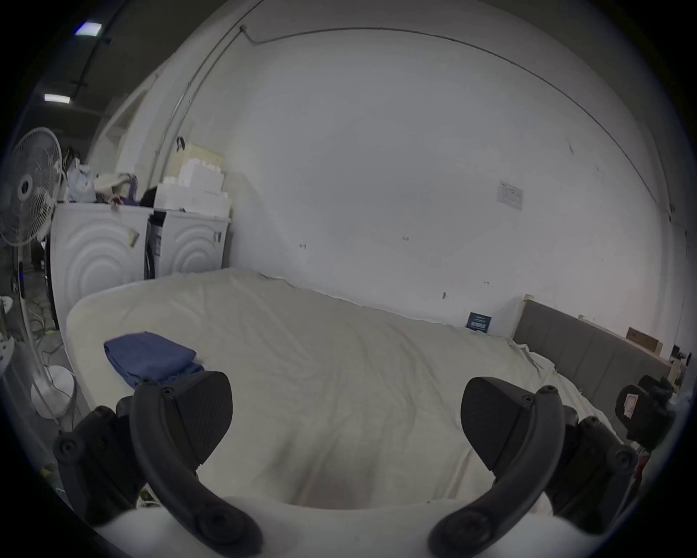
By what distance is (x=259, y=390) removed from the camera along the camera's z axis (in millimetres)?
372

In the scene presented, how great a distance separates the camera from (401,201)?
3.944ft

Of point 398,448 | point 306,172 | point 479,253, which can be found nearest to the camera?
point 398,448

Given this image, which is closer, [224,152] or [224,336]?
[224,336]

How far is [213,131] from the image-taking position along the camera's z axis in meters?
1.385

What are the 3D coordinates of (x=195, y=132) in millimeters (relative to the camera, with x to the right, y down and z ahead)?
(-1503, -1447, 1283)

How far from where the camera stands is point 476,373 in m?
0.610

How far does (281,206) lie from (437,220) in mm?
1055

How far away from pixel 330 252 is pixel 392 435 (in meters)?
1.125

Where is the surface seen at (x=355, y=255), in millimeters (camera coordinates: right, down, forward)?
(39, -154, 1296)

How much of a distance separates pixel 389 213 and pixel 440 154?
0.558 metres

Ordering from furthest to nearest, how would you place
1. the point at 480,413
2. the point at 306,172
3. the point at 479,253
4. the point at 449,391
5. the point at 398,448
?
the point at 306,172 > the point at 479,253 > the point at 449,391 > the point at 398,448 > the point at 480,413

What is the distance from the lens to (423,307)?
125.7 cm

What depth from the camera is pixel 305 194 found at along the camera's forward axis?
51.36 inches

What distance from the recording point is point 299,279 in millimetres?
1379

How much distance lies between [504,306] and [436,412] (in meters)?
1.146

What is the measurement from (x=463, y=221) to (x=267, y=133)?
1.604 metres

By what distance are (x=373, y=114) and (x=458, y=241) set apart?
106.5cm

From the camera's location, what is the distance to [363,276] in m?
1.300

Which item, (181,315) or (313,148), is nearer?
(181,315)

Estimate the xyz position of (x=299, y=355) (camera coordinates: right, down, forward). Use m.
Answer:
(-0.138, 0.213, 0.542)

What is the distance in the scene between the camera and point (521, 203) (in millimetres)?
1039

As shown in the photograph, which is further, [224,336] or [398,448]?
[224,336]
